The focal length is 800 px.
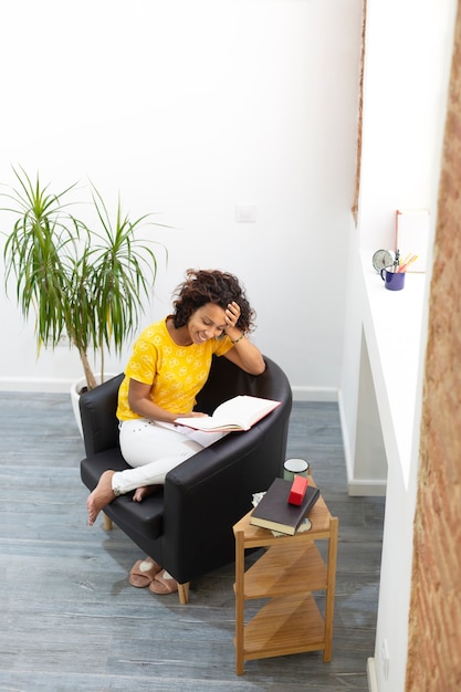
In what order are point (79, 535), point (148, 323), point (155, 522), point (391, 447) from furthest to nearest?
point (148, 323), point (79, 535), point (155, 522), point (391, 447)

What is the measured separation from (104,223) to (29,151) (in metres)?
0.52

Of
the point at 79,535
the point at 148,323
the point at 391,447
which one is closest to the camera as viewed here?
the point at 391,447

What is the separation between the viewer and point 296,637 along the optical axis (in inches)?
110

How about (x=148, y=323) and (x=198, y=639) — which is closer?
(x=198, y=639)

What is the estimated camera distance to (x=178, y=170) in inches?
157

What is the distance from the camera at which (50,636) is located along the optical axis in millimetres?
2949

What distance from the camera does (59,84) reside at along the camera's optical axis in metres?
3.89

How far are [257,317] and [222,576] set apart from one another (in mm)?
1533

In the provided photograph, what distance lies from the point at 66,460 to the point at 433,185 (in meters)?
2.87

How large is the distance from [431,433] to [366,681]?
1.57 m

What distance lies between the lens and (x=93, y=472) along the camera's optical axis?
317 cm

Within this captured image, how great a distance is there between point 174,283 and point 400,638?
253cm

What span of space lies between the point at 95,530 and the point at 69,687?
824mm

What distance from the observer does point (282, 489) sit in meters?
2.69

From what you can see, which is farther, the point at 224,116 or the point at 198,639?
the point at 224,116

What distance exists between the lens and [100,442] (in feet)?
10.8

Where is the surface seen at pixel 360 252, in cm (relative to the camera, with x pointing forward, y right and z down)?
(348, 57, -41)

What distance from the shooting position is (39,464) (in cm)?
393

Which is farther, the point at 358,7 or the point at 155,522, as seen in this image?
the point at 358,7

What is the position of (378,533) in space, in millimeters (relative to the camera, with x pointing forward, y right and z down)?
(3416, 631, 798)

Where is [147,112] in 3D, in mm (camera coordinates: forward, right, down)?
(3902, -403, -1137)

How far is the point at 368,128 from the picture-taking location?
3295 millimetres
